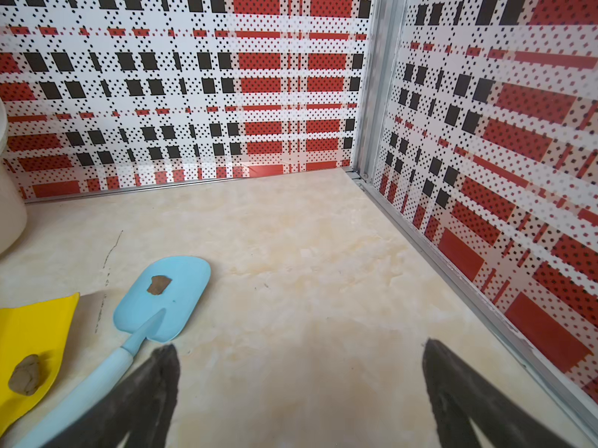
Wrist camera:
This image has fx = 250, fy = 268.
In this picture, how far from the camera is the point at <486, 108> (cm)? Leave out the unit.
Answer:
28.7
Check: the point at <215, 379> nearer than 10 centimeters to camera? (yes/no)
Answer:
No
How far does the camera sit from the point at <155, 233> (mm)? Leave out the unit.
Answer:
333
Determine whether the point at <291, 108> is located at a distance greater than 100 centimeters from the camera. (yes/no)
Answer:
No
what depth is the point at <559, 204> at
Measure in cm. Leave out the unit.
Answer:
23.4
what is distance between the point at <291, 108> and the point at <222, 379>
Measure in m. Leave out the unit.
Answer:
0.411
